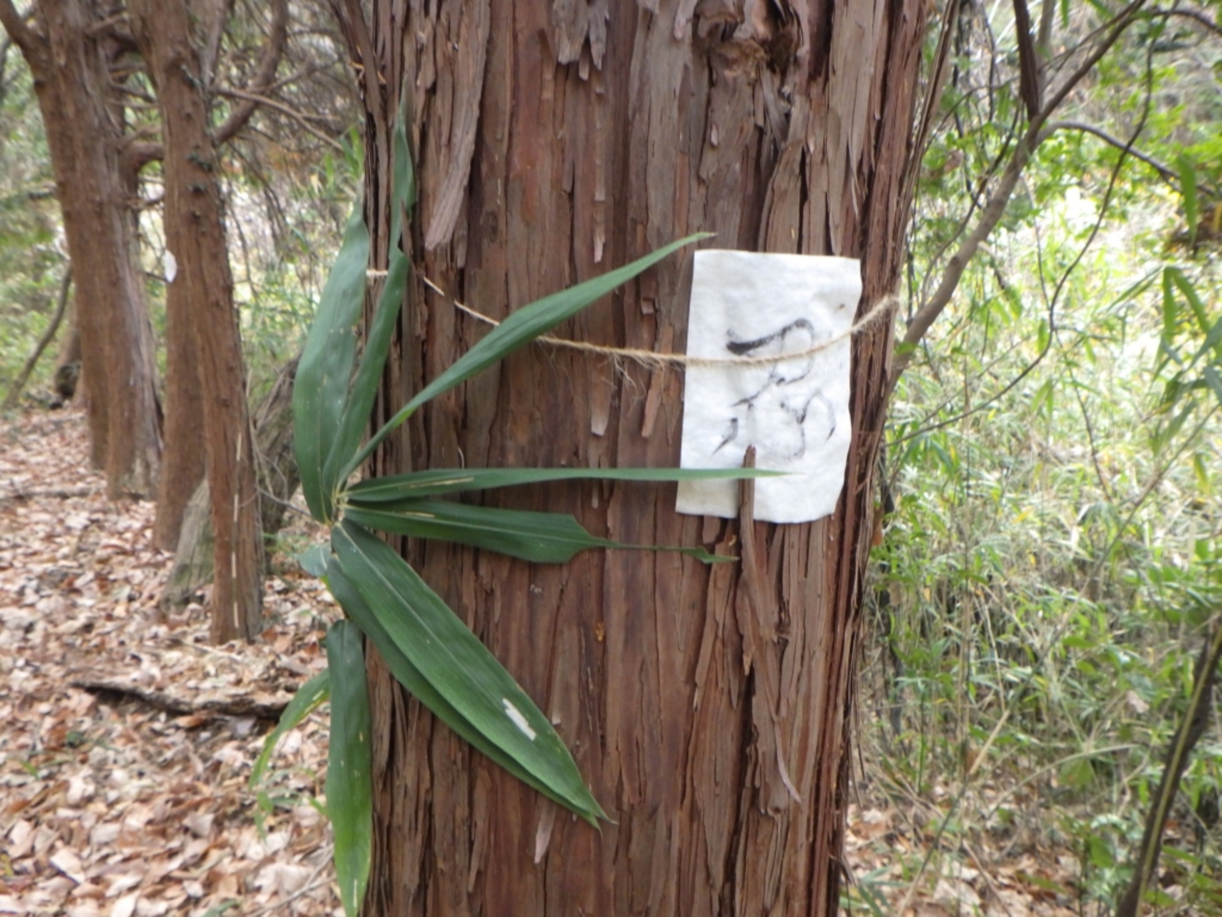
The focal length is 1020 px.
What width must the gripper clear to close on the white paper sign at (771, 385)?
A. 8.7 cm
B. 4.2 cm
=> A
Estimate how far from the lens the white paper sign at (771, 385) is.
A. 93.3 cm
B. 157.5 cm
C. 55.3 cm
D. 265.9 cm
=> C
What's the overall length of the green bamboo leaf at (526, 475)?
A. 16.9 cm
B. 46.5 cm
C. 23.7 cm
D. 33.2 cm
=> C
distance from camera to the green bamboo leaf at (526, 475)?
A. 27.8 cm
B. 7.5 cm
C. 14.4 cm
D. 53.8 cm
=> D
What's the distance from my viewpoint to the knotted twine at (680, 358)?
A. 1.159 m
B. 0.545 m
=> B
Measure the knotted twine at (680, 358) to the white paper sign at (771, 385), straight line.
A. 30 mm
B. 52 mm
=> B
